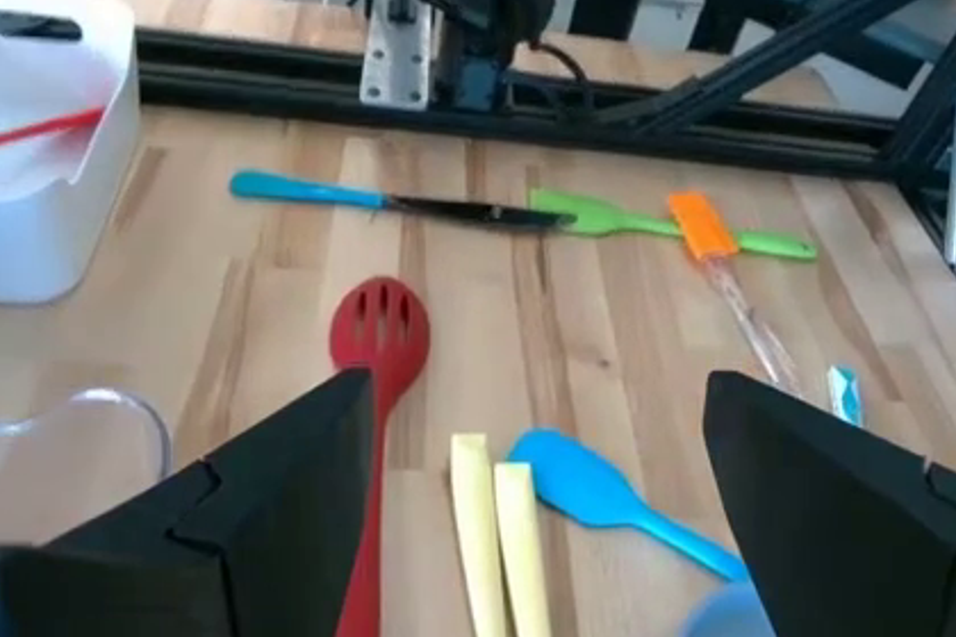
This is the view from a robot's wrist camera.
Input: How far forward, along the gripper's axis, is the blue spatula from the tips of the jaws? Answer in centimeters. Number only.
Output: 20.8
Input: For the fingers to point straight at the blue spatula, how much horizontal and vertical travel is needed? Answer in centimeters. Number only. Count right and down as positive.
Output: 4.2, 16.9
Input: Pick whichever of the slim blue utensil handle near [253, 185] and the red spoon near [381, 319] is closer to the fingertips.
Output: red spoon
